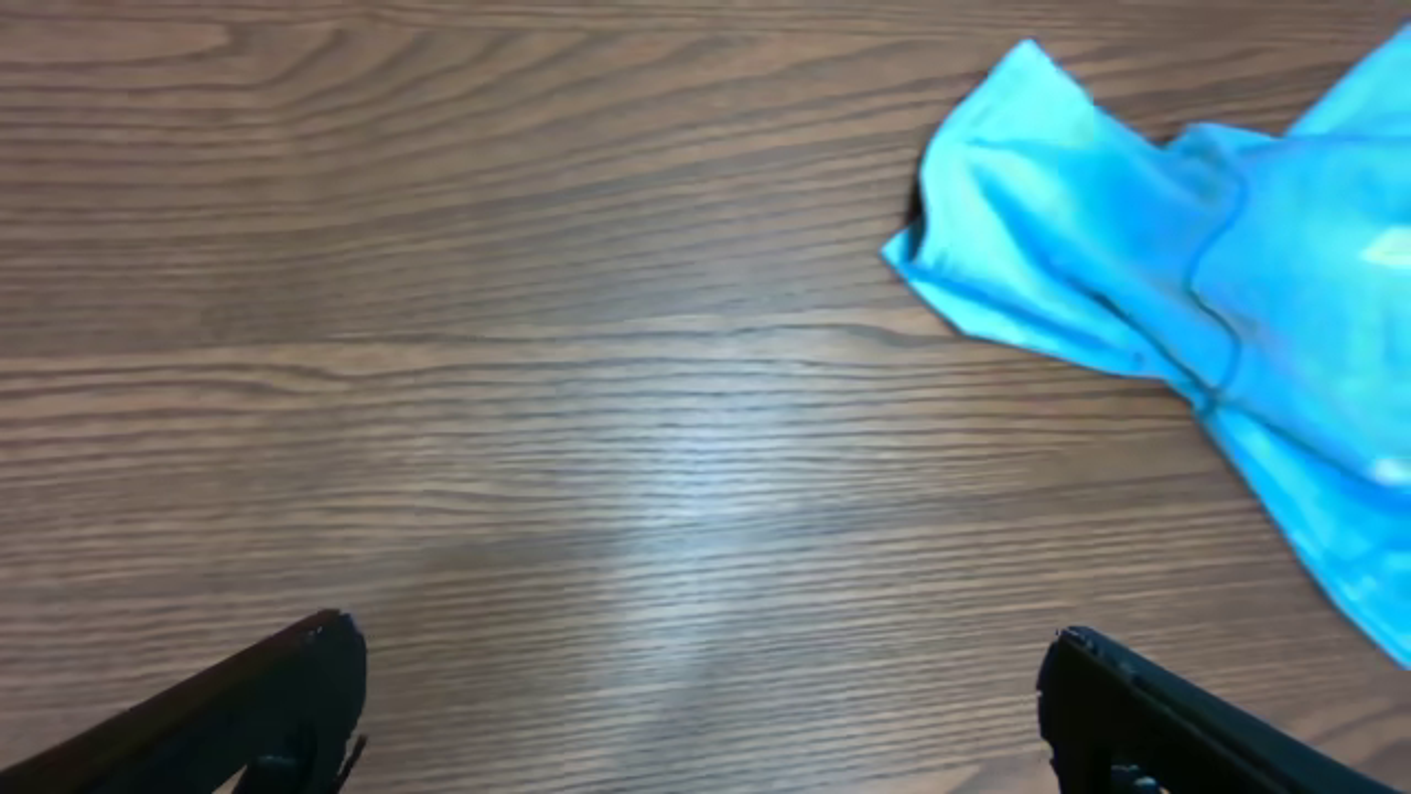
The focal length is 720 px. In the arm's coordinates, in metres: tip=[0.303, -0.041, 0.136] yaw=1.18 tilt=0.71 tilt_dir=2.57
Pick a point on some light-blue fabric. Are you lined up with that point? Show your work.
Light-blue fabric: at (1193, 263)
Going straight down, the gripper lands at: (635, 604)
Error right in the image ~ 0.218 m
Error up in the image ~ 0.133 m
Image right, in the arm's axes = (cos(yaw), sin(yaw)) = (cos(1.18), sin(1.18)) = (0.381, 0.925)
Image up, in the arm's axes = (-sin(yaw), cos(yaw)) = (-0.925, 0.381)
Move = error right * image right + error up * image up = 0.218 * (0.381, 0.925) + 0.133 * (-0.925, 0.381) = (-0.040, 0.252) m
Goal = tip + move = (0.303, -0.041) + (-0.040, 0.252) = (0.263, 0.211) m
Distance to move = sqrt((-0.040)**2 + 0.252**2) = 0.255 m
Lined up (within 0.02 m)? 0.255 >= 0.02, so no
